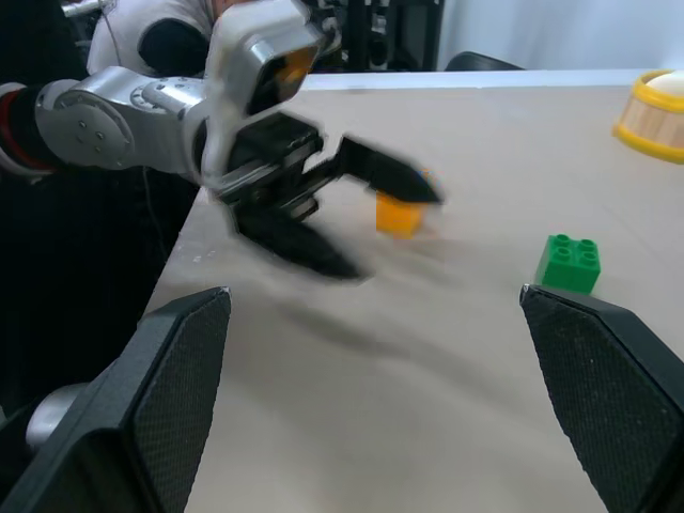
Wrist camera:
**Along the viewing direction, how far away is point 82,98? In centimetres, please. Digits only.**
24.9

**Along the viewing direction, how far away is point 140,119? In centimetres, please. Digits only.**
24.4

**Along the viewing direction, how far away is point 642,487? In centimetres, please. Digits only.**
6.3

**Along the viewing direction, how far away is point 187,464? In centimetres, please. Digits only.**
7.2

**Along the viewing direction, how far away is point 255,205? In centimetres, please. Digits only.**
22.8

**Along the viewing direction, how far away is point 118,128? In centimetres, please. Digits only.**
25.3

